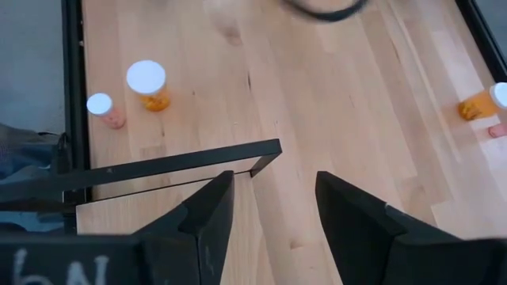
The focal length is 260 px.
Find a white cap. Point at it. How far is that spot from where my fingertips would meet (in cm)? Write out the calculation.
Where the fingertips would meet: pixel (279, 186), depth ≈ 10.9 cm
White cap: pixel (145, 72), depth ≈ 31.4 cm
Ahead = object depth - fingertip depth = 31.4 - 10.9 = 20.5 cm
Right of the fingertips ≈ -14.4 cm
Down from the fingertips ≈ -10.4 cm
Distance = sqrt(ahead^2 + right^2 + down^2) = sqrt(20.5^2 + (-14.4)^2 + (-10.4)^2) = 27.1 cm
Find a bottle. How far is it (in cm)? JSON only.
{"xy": [101, 108], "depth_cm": 29.8}
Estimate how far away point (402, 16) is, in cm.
50.4
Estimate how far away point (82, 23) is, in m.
0.394
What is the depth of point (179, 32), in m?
0.413
